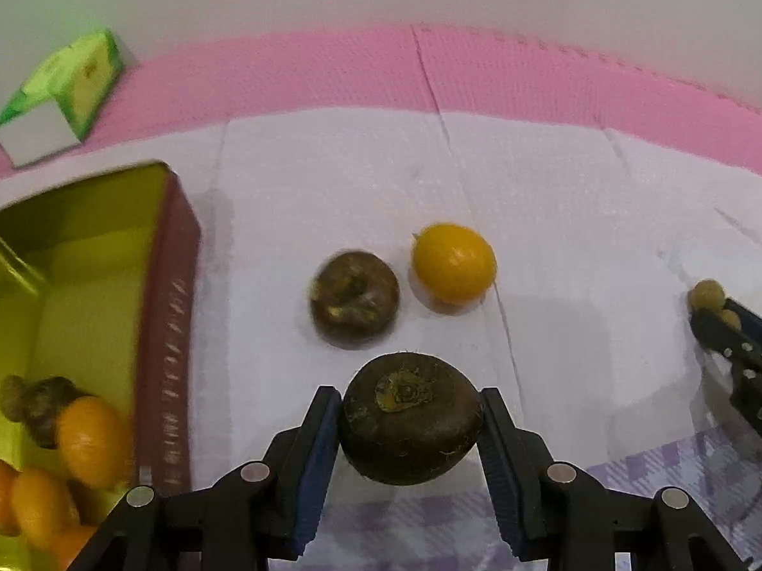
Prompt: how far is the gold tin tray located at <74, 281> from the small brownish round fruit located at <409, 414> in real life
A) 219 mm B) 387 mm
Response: A

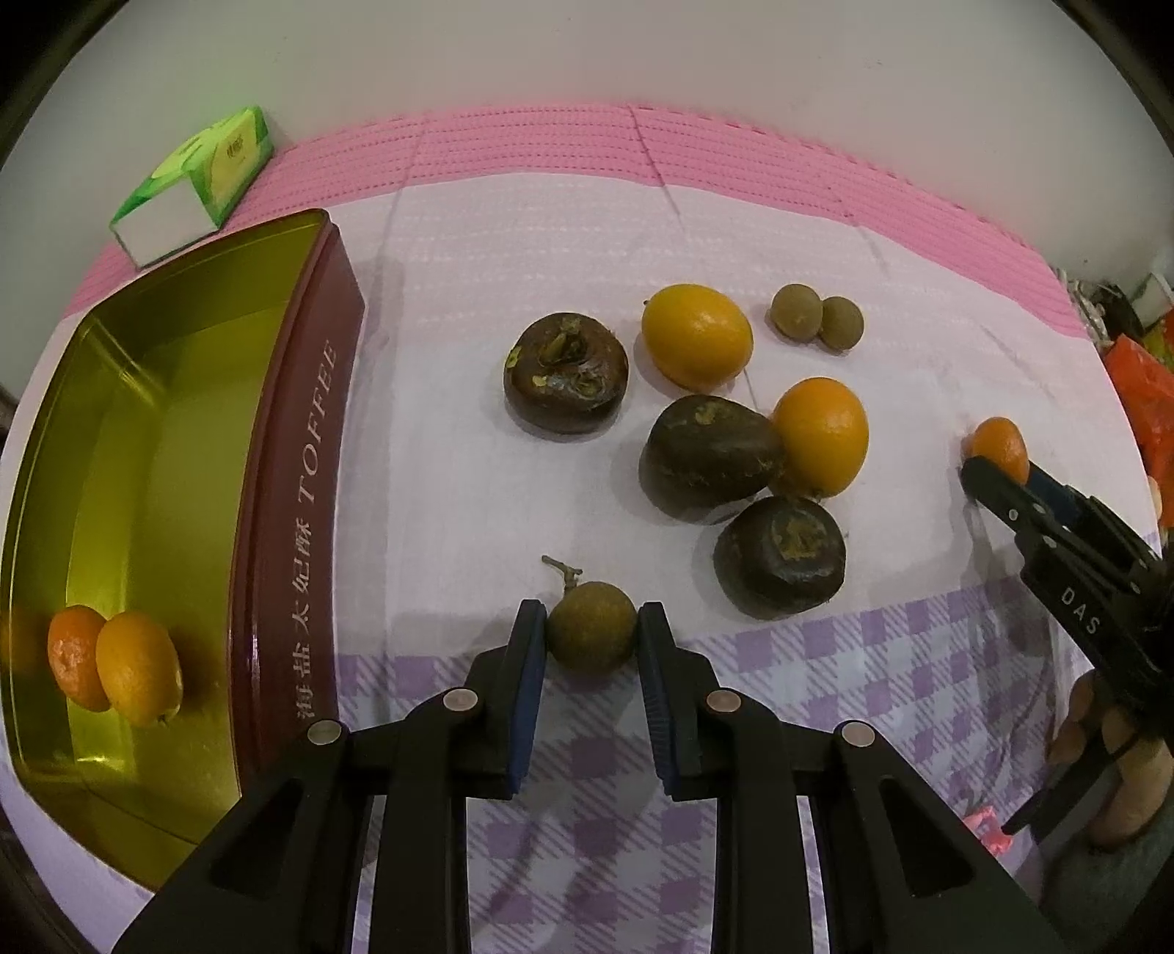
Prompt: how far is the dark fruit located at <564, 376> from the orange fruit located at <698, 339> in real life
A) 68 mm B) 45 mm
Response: B

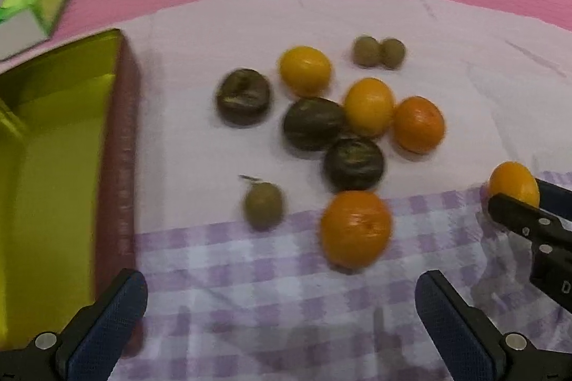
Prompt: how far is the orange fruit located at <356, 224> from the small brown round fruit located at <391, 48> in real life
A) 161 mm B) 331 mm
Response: A

